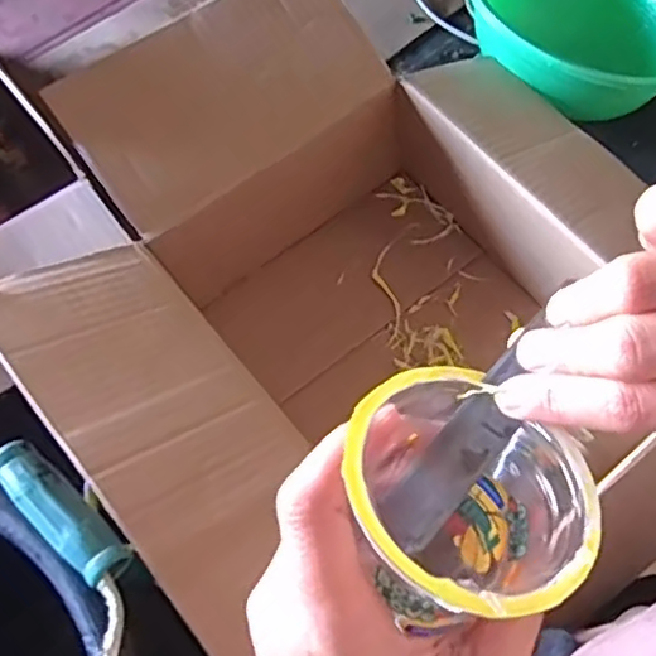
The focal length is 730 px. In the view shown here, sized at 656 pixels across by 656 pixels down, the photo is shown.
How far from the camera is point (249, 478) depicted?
44.9 centimetres

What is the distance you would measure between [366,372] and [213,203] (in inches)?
7.08

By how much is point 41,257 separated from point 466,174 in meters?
0.318

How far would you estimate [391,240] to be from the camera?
25.77 inches

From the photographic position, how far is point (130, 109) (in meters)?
0.542

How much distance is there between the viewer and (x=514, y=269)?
0.612m

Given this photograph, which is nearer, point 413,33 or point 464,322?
point 464,322

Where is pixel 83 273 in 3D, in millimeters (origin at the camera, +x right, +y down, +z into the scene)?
(-154, -37, 507)

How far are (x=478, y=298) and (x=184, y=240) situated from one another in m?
0.247

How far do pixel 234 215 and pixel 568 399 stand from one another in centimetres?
43.3

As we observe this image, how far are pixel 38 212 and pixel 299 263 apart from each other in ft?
0.684

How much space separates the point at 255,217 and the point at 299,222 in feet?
0.144

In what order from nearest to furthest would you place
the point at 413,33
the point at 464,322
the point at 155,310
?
the point at 155,310 → the point at 464,322 → the point at 413,33

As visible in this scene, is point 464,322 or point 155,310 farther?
point 464,322

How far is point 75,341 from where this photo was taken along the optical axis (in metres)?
0.469

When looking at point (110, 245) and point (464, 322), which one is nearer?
point (110, 245)

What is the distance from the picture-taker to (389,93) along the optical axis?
1.896 ft

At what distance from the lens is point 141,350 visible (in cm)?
47.8

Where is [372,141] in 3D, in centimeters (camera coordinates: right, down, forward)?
(4.0, -15.7, 60.7)

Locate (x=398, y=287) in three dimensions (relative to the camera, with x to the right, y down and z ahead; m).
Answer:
(0.064, -0.037, 0.638)

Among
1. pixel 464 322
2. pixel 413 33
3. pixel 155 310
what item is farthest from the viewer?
pixel 413 33

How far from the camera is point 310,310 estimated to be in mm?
636

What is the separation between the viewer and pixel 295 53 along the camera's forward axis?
56.5 centimetres
